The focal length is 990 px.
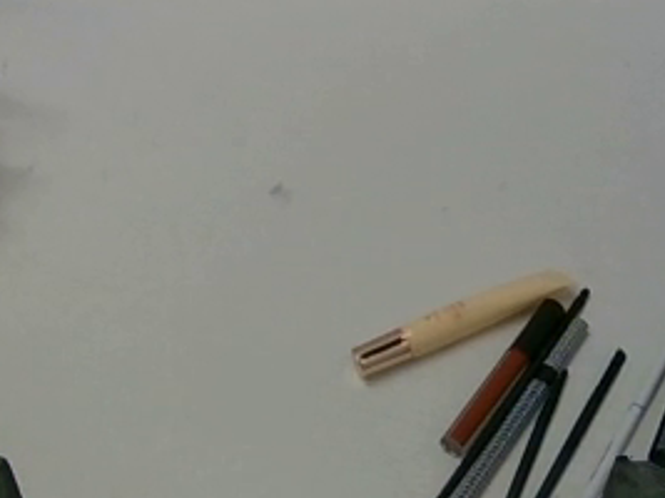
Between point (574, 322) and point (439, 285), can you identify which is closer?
point (574, 322)

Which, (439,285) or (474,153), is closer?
(439,285)

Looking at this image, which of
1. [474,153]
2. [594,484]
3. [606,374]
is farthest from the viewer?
[474,153]

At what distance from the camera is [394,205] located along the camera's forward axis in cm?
60.8

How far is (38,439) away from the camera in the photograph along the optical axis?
537mm

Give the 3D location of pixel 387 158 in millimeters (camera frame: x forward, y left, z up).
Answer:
(638, -35, 57)

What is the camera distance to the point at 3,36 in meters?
0.812

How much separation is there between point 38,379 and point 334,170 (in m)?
0.226

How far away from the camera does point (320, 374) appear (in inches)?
21.02

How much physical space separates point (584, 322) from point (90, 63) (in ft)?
1.437

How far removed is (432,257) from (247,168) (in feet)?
0.492

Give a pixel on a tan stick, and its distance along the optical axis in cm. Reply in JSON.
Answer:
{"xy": [462, 322], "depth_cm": 52.7}

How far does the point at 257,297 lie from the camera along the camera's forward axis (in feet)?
1.899

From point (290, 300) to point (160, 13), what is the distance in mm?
326

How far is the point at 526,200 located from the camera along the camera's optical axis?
59.2 cm

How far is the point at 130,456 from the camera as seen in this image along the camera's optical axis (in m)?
0.520

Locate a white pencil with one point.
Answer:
[598,481]

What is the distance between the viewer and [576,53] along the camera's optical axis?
0.670m

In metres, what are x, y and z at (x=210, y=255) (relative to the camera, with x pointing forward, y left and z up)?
(0.607, 0.076, -0.005)
